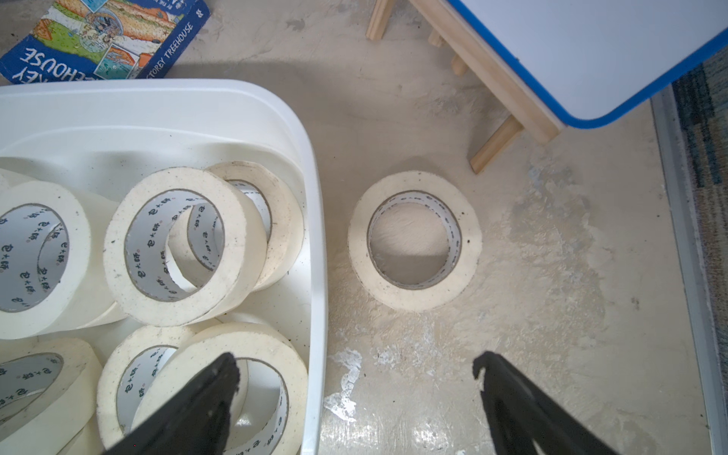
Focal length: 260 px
<question>To pick up the art tape roll at column 413, row 187, how wide is it across (mm)? Digits only.</question>
<answer>113</answer>
<question>In the actual world, the cream masking-tape roll at column 69, row 209 is how far from the art tape roll at column 413, row 187 (mm)? Digits only.</question>
<answer>286</answer>
<question>How much distance separates the camera from the art tape roll at column 413, row 187 (mm)? Digits only.</question>
<answer>228</answer>
<question>please estimate depth for the cream masking-tape roll at column 69, row 209
I need it in mm. Digits only.</question>
<answer>207</answer>
<question>I'd like the distance from the camera to the book at column 92, row 40. I need it in mm. Digits only.</question>
<answer>289</answer>
